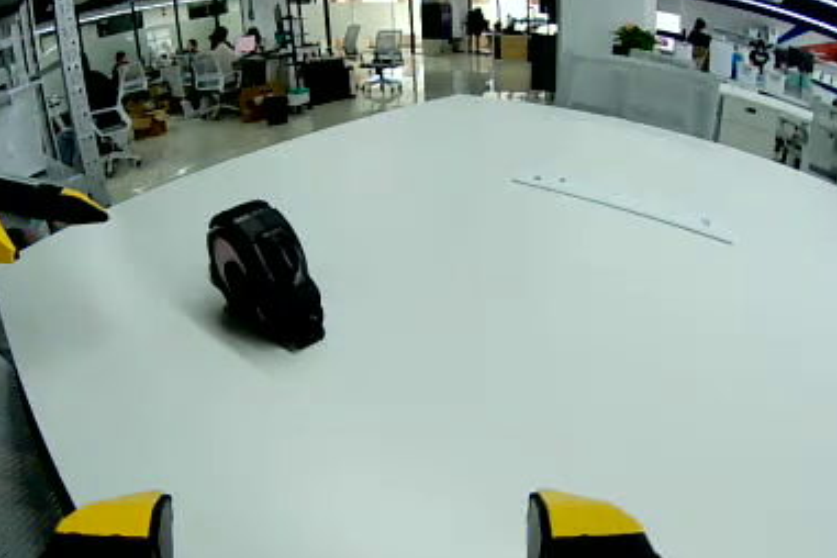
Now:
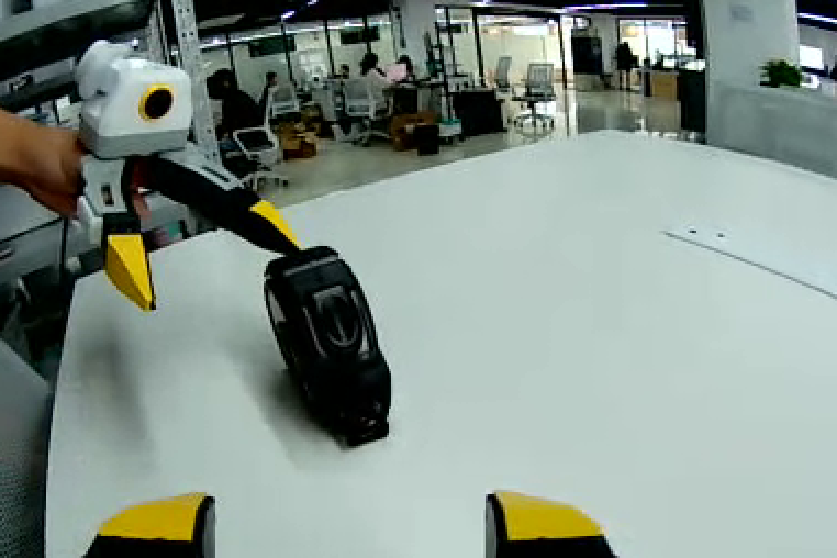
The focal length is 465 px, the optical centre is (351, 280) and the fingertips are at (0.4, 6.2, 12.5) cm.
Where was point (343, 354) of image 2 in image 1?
[287, 278]
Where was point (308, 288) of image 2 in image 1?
[256, 230]
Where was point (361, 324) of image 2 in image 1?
[297, 255]
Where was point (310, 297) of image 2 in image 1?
[260, 236]
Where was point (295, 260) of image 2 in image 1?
[237, 211]
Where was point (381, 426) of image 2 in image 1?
[318, 331]
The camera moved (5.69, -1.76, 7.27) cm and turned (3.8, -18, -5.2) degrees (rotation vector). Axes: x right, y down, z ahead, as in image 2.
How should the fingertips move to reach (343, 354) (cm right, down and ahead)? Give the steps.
Same point in image 1: (287, 278)
Lens distortion: small
Without the rotation = (287, 278) rotated by (-3.8, 18, 5.2) degrees = (433, 310)
Disparity in x = 433 - 343 = 90 px
Pixels from centre = 433 - 351 = 82 px
Depth = (focal length * move right - pixels from centre * move ahead) / disparity = (465 * 5.69 - 82 * 7.27) / 90 = (2645.85 - 596.14) / 90 = 2049.71 / 90 = 22.8 cm
Right of the camera = (x - centre x) * depth / focal length = (343 - 351) * 22.8 / 465 = -0.4 cm
Down from the camera = (y - centre y) * depth / focal length = (354 - 280) * 22.8 / 465 = 3.6 cm
Offset = (right, down, depth) - fingertips = (-0.4, 3.6, 22.8) - (0.4, 6.2, 12.5) = (-0.8, -2.6, 10.3) cm
If I closed now, would that point be between the fingertips? no
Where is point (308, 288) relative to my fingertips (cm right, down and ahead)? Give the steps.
Same point in image 1: (256, 230)
Lens distortion: small
Without the rotation = (256, 230) rotated by (-3.8, 18, 5.2) degrees = (407, 260)
Disparity in x = 407 - 308 = 99 px
Pixels from centre = 407 - 351 = 56 px
Depth = (focal length * move right - pixels from centre * move ahead) / disparity = (465 * 5.69 - 56 * 7.27) / 99 = (2645.85 - 407.12) / 99 = 2238.73 / 99 = 22.6 cm
Right of the camera = (x - centre x) * depth / focal length = (308 - 351) * 22.6 / 465 = -2.1 cm
Down from the camera = (y - centre y) * depth / focal length = (288 - 280) * 22.6 / 465 = 0.4 cm
Offset = (right, down, depth) - fingertips = (-2.1, 0.4, 22.6) - (0.4, 6.2, 12.5) = (-2.5, -5.8, 10.1) cm
If I closed now, would that point be between the fingertips? no
